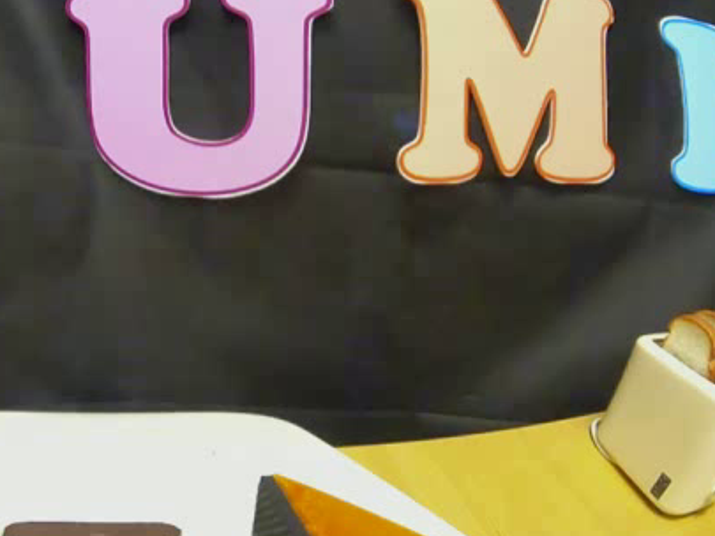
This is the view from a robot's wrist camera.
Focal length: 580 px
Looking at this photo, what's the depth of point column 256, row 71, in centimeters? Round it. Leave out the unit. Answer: 60
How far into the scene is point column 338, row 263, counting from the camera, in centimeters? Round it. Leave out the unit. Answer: 70
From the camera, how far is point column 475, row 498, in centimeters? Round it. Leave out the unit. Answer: 57
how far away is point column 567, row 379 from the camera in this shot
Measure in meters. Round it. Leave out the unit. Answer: 0.84
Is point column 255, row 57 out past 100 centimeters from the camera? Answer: no
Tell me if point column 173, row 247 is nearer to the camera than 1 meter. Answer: yes
